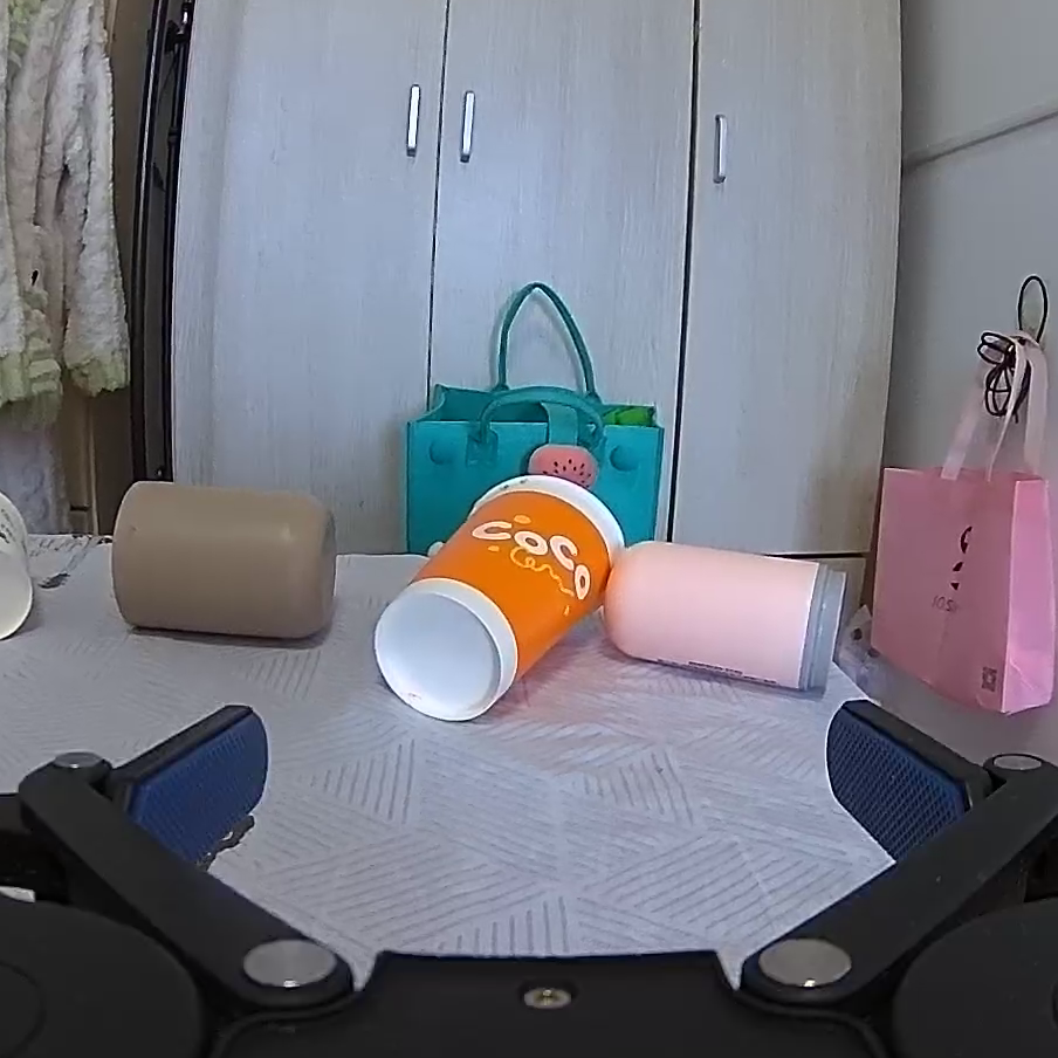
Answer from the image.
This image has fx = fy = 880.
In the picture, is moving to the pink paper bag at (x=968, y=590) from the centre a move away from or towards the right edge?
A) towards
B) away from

A

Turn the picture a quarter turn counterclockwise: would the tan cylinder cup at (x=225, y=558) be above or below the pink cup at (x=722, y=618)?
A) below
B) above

A

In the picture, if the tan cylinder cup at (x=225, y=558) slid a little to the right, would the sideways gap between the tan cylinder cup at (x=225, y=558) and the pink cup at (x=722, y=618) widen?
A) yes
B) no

B

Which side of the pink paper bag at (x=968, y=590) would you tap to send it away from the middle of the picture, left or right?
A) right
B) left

B

